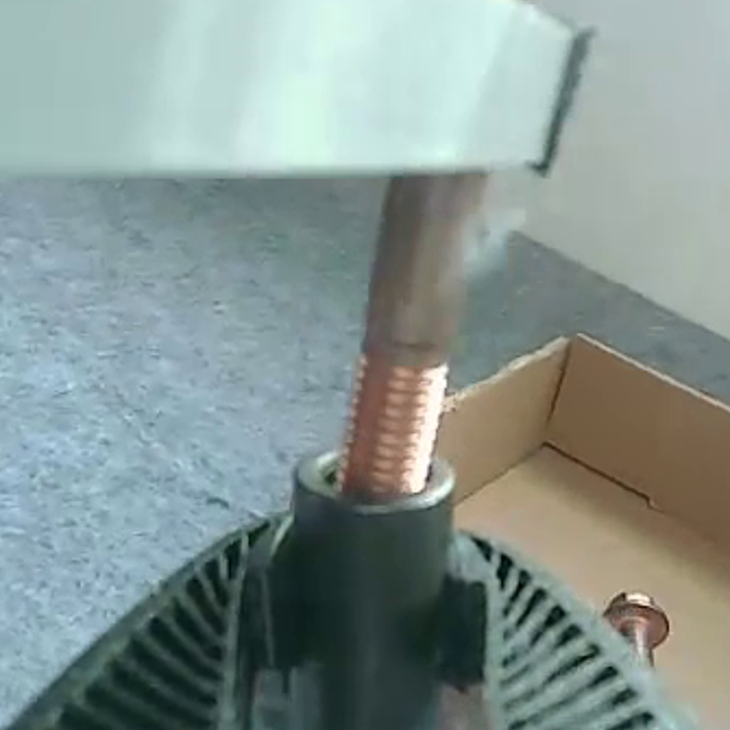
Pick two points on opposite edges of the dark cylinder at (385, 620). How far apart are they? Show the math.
True size ≈ 1.7 cm
Opposite edges: (290, 617), (438, 623)
Size in the image = √((438 − 290)² + (623 − 617)²) = 148 px
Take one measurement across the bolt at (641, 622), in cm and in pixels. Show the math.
True size ≈ 2.0 cm
Opposite edges: (617, 594), (660, 643)
Size in the image = √((660 − 617)² + (643 − 594)²) = 65 px
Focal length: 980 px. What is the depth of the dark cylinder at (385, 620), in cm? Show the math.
Depth = focal length × true size ÷ size in the image = 980 × 1.7 ÷ 148 = 11.3 cm
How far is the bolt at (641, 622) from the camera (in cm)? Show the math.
Depth = focal length × true size ÷ size in the image = 980 × 2.0 ÷ 65 = 30.2 cm
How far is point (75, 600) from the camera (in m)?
0.291
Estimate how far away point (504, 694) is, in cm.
9.1
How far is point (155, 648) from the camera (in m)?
0.094
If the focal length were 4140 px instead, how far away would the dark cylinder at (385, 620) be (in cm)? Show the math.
Depth = focal length × true size ÷ size in the image = 4140 × 1.7 ÷ 148 = 47.6 cm
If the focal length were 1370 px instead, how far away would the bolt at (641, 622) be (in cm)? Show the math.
Depth = focal length × true size ÷ size in the image = 1370 × 2.0 ÷ 65 = 42.2 cm
